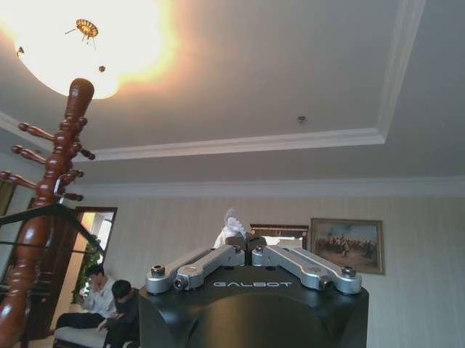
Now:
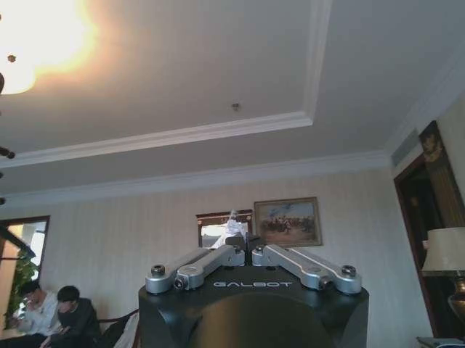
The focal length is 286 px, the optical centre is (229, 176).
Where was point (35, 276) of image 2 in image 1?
[100, 260]
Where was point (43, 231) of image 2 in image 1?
[111, 220]
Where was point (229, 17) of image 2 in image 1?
[304, 30]
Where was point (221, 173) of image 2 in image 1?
[280, 185]
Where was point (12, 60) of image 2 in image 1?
[102, 70]
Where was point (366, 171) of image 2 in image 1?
[445, 199]
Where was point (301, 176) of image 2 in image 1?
[366, 196]
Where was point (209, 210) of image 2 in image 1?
[263, 221]
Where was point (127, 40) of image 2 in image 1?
[202, 51]
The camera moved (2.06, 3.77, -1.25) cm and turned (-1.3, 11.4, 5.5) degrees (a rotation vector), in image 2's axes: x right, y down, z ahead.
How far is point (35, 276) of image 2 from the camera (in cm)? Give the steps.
Same point in image 1: (100, 260)
Lens distortion: small
Corrected for the turn = (100, 260) rotated by (1.3, -11.4, -5.5) degrees = (35, 279)
Disparity in y = 279 − 276 = 3 px, too small to triangulate
Estimated depth ≈ 404.2 cm
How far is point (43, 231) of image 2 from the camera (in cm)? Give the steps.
Same point in image 1: (111, 220)
Lens distortion: small
Corrected for the turn = (111, 220) rotated by (1.3, -11.4, -5.5) degrees = (43, 233)
Disparity in y = 233 − 231 = 2 px, too small to triangulate
Estimated depth ≈ 425.6 cm
